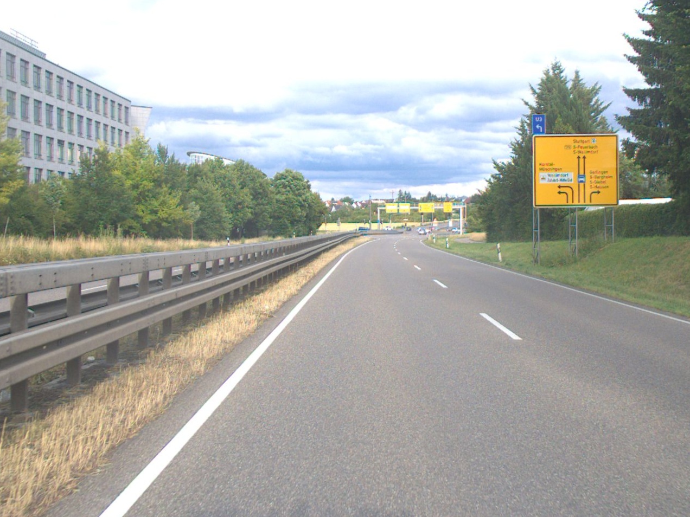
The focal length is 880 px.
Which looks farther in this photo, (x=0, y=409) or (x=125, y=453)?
(x=0, y=409)

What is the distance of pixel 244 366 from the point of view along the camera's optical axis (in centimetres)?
992

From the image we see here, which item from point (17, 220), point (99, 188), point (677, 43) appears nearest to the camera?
point (677, 43)

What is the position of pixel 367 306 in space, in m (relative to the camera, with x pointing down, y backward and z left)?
(0.93, -17.90, -0.46)

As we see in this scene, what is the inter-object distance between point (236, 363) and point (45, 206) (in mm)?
63528

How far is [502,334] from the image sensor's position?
13.2 metres

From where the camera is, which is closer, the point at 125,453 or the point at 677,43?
the point at 125,453

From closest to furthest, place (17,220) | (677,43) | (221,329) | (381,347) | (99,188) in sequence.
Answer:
(381,347)
(221,329)
(677,43)
(17,220)
(99,188)

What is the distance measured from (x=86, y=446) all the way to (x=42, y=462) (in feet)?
1.19

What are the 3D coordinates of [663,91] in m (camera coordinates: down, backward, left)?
(-7.87, -42.26, -15.70)

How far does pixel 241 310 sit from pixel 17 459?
10.7 metres

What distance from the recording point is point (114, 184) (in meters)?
73.2

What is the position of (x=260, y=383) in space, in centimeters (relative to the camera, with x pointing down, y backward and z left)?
(118, -878, 83)

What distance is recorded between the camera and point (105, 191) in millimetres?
73336

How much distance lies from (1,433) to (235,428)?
5.56 ft

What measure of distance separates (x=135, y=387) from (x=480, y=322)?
810 cm

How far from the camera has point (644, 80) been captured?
4600 centimetres

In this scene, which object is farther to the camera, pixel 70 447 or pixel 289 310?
pixel 289 310

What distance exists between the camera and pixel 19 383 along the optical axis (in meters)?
6.12

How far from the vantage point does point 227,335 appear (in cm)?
1209

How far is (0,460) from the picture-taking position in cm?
565

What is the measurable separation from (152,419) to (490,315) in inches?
388

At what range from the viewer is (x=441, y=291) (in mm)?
22698
